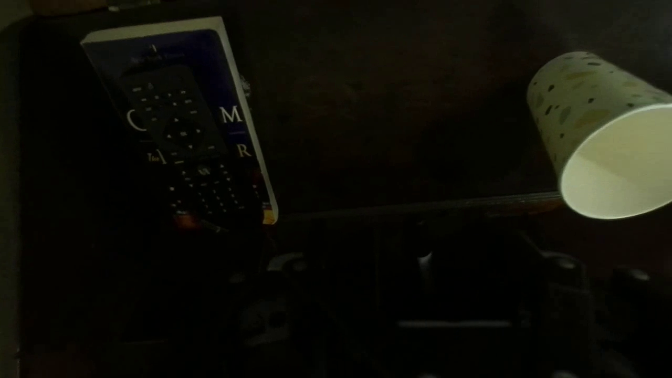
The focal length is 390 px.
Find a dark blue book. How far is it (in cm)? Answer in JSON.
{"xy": [212, 62], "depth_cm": 28.4}
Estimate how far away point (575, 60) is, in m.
0.285
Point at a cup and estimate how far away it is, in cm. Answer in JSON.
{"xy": [569, 101], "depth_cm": 25.5}
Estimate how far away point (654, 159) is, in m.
0.256
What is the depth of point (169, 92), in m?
0.273
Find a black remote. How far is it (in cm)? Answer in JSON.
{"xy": [176, 113], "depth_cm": 28.3}
